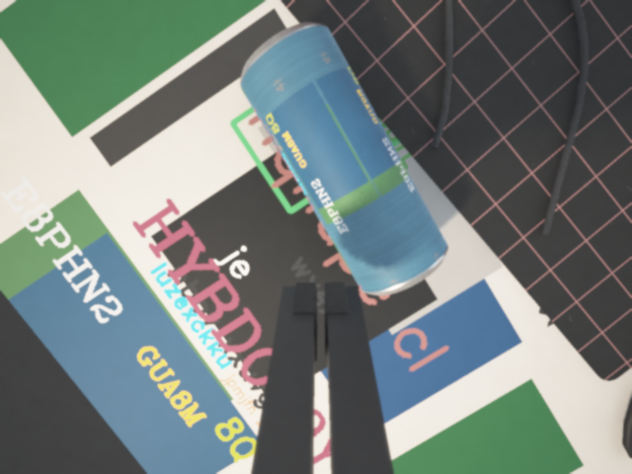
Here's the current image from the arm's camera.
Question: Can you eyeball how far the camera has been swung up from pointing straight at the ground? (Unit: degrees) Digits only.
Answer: 8

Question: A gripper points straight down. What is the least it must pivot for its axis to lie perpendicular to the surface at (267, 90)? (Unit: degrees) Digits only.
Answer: 38

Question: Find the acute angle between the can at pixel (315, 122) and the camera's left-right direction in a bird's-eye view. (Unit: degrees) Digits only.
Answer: 59

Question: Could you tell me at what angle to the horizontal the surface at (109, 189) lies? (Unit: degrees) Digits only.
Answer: 0

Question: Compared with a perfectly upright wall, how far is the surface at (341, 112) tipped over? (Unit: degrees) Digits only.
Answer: 73

